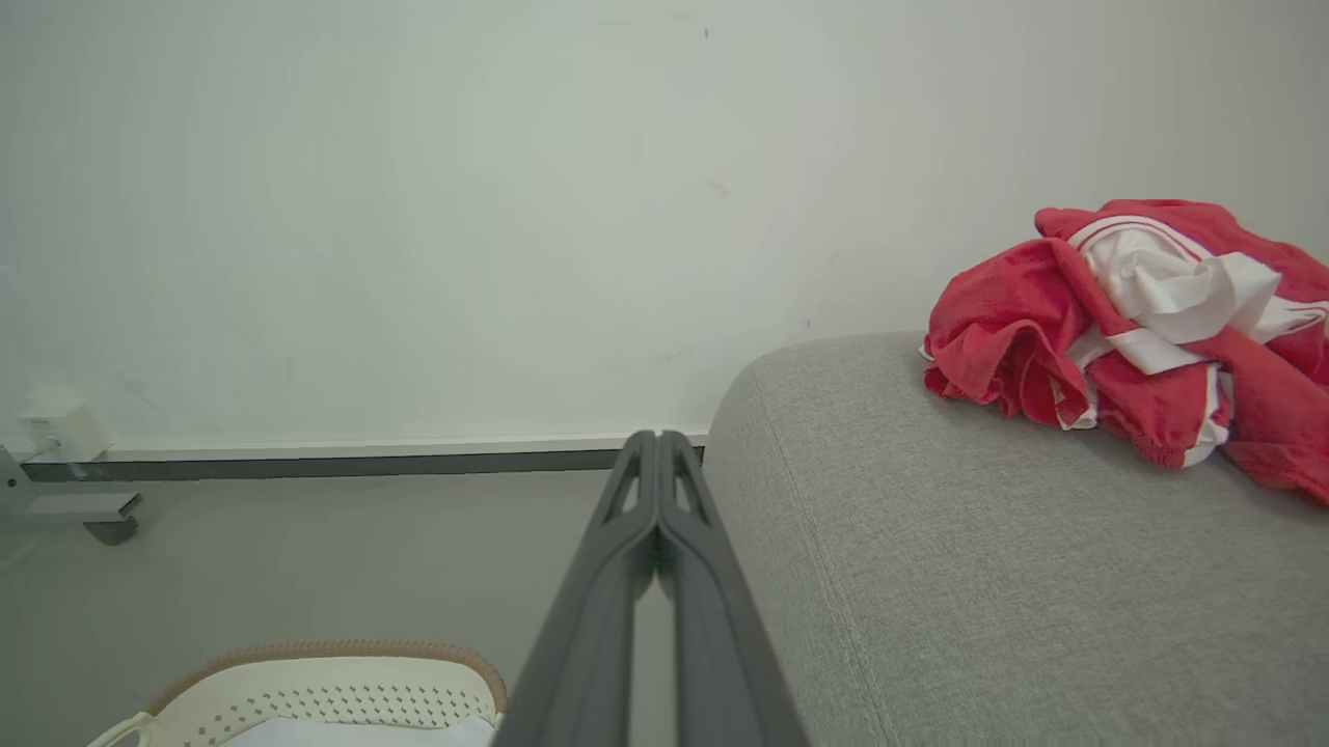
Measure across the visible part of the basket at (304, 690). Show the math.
Real size: about 27.5 cm
Endpoints: (154, 702), (498, 676)
Size in the image = sqrt((498 - 154)^2 + (702 - 676)^2) = 345 px
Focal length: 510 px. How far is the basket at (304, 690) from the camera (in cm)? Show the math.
Depth = focal length * real size / size in the image = 510 * 27.5 / 345 = 40.7 cm
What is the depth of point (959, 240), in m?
0.654
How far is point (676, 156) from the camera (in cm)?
59.9
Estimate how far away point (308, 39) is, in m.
0.531
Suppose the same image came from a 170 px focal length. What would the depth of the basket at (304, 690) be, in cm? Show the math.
Depth = focal length * real size / size in the image = 170 * 27.5 / 345 = 13.6 cm
